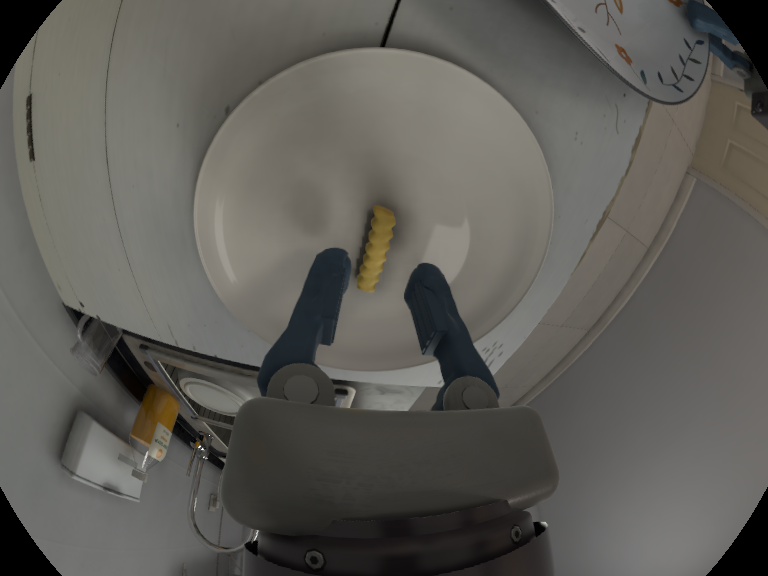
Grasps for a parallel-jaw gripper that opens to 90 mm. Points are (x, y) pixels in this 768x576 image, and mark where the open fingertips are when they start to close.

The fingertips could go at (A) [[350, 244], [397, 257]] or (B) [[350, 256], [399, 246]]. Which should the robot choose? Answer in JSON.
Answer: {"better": "A", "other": "slips"}

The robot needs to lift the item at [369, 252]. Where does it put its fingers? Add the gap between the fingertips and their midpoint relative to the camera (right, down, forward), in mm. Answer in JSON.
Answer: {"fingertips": [[353, 243], [397, 254]], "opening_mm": 25, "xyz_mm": [-4, -21, 139]}

